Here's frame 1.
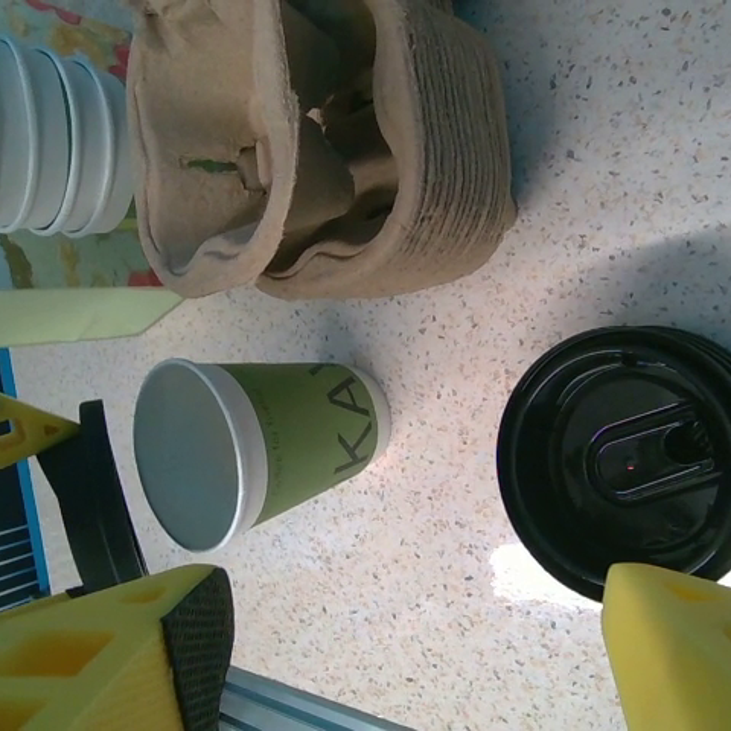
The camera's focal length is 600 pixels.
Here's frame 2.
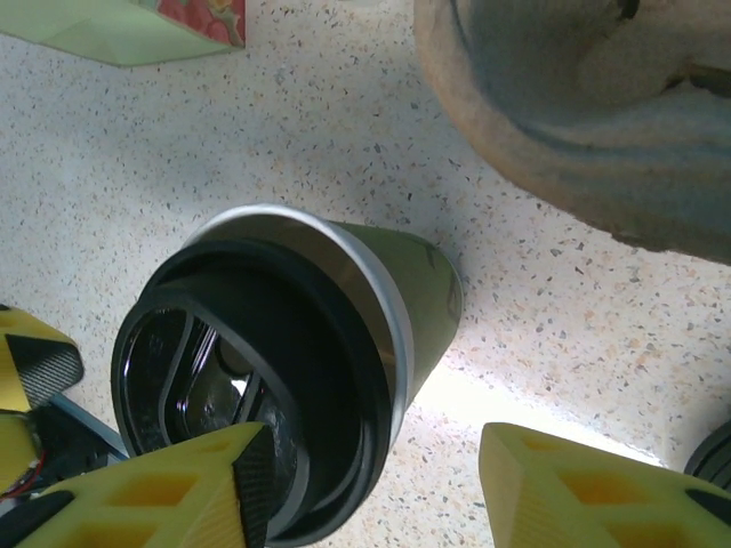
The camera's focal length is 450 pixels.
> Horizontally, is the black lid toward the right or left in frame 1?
Right
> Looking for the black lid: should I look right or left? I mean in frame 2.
Left
